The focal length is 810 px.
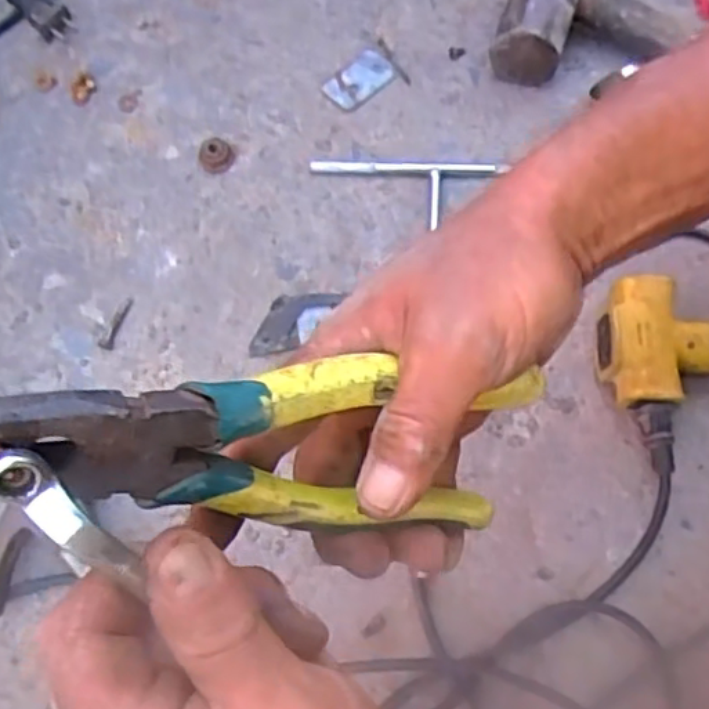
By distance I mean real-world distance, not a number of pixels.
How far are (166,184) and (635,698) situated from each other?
0.47m

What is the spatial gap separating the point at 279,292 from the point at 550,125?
0.795ft

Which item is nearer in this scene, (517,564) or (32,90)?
(517,564)

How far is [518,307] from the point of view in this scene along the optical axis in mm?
248

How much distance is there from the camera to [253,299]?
1.875ft

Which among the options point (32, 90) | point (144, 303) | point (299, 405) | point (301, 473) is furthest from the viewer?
point (32, 90)

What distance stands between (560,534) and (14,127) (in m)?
0.50

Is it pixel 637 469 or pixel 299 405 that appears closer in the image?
pixel 299 405

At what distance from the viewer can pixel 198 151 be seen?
604mm

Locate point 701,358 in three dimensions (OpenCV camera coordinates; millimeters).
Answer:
(222, 3, 514)

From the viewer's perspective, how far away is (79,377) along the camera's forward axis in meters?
0.55

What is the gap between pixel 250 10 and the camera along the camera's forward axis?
64.7 centimetres

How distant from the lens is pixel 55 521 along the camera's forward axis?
0.687 ft

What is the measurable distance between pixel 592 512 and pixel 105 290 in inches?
14.36

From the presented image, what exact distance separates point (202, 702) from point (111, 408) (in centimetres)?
8.2

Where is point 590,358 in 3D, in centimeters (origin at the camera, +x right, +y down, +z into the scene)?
(15.8, 0.3, 53.6)

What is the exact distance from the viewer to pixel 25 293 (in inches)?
22.51

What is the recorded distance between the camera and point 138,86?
0.63 m

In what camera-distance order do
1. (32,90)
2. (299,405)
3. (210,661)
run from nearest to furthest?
1. (210,661)
2. (299,405)
3. (32,90)

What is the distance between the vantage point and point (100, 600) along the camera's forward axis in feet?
0.70

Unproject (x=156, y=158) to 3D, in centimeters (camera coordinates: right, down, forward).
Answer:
(-14.8, -14.7, 60.6)

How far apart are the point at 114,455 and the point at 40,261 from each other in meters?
0.40
